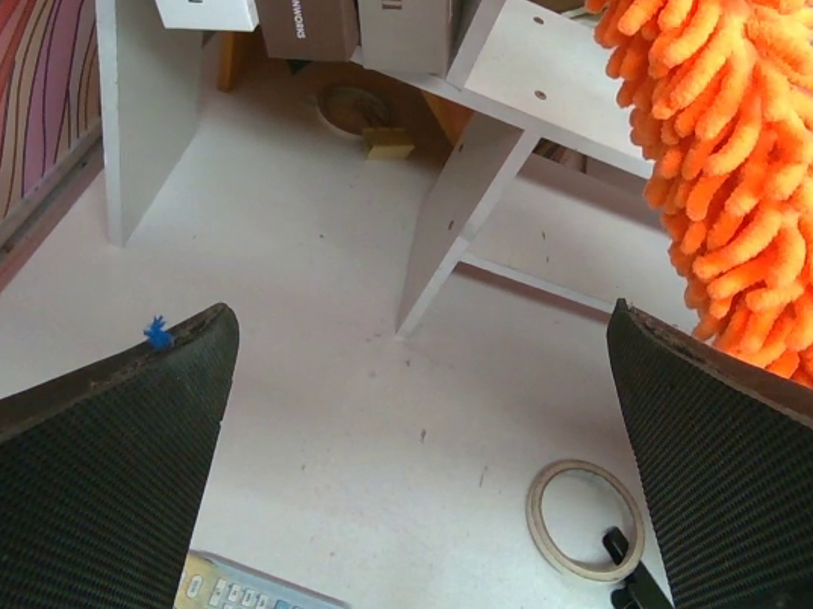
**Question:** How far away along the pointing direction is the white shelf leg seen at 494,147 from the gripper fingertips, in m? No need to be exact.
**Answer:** Approximately 0.22 m

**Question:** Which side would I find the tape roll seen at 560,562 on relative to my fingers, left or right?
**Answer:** Right

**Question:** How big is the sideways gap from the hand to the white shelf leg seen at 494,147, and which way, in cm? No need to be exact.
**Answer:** Right by 5 cm

